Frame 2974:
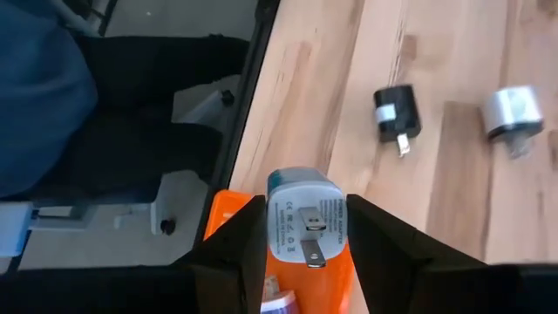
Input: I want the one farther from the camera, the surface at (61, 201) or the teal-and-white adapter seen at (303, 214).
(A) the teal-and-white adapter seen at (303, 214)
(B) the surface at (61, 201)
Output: B
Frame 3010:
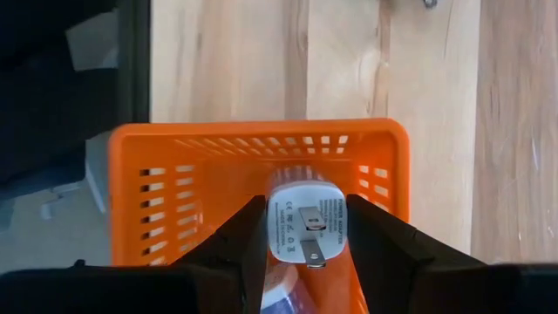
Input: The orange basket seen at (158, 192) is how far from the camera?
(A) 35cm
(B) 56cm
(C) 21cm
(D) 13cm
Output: D
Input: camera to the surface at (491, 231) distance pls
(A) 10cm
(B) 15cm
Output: B
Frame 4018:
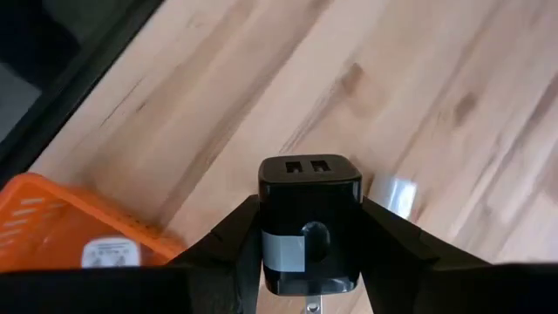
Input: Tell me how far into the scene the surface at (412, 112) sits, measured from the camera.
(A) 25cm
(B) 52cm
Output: A
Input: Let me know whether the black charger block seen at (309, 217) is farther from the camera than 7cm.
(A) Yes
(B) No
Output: A
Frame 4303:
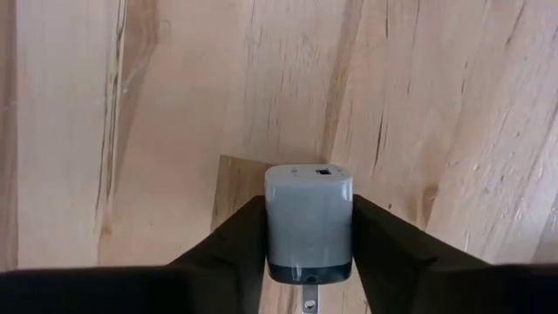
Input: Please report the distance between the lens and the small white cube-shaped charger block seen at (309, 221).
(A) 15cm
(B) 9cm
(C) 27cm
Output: B
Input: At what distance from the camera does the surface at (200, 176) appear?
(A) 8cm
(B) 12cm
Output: B
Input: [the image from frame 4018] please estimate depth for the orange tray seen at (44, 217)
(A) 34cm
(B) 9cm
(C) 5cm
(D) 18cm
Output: D
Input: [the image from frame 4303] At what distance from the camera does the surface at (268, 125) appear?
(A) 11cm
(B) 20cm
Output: A
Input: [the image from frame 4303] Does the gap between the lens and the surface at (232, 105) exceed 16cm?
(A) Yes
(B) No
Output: B
